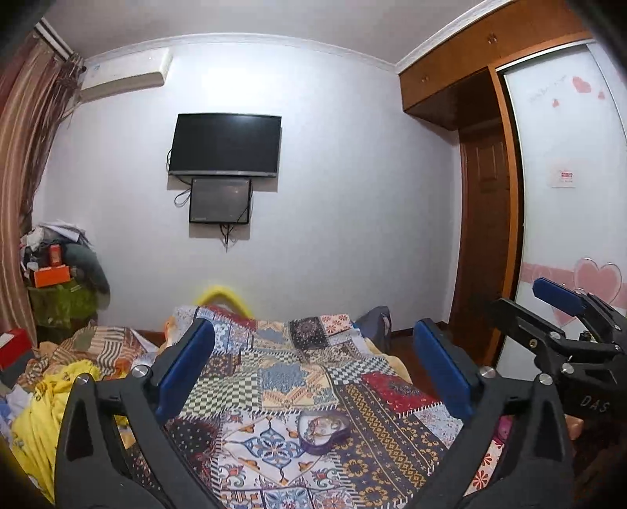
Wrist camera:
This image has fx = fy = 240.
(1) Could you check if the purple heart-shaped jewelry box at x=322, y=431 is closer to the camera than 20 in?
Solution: yes
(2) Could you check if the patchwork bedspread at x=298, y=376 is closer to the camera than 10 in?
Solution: no
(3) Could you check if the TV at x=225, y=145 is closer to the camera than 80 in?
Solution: yes
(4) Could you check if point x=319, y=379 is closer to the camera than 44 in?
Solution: yes
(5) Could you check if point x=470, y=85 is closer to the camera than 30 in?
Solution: no
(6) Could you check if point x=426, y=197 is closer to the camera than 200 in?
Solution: yes
